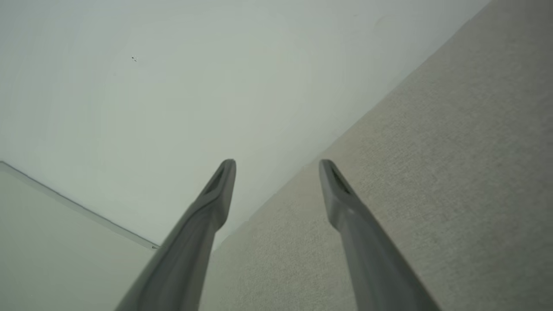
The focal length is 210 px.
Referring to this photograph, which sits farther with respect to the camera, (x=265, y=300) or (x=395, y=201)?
(x=265, y=300)

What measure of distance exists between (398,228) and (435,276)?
53 mm

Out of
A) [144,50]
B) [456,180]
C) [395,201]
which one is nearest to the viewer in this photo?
[456,180]

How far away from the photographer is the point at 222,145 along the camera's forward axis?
69.0cm

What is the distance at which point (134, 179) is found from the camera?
32.40 inches

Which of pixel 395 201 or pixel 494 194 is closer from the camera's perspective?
pixel 494 194

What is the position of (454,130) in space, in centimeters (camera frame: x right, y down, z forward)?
(19.4, -2.5, 22.4)

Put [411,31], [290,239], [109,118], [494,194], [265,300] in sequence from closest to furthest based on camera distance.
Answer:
[494,194], [265,300], [290,239], [411,31], [109,118]

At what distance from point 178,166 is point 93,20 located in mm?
478

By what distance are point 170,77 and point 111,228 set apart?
83.4 centimetres

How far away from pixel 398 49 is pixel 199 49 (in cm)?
49.5

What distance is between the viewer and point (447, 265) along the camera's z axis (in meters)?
0.16

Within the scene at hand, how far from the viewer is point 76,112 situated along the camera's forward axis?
2.288ft

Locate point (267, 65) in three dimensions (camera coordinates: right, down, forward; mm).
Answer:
(-22, -227, 550)

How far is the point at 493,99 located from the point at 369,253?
0.843ft

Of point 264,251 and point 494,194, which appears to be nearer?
point 494,194

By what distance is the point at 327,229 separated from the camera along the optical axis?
294 millimetres

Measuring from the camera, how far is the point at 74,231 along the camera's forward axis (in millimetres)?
877

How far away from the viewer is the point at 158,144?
28.47 inches

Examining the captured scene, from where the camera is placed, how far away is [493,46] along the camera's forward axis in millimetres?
249

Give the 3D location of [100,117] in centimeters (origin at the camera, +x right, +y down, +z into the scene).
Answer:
(-59.3, -11.9, 69.6)

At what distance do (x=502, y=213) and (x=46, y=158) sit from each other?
1307mm

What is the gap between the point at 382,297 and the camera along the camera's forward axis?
5.5cm
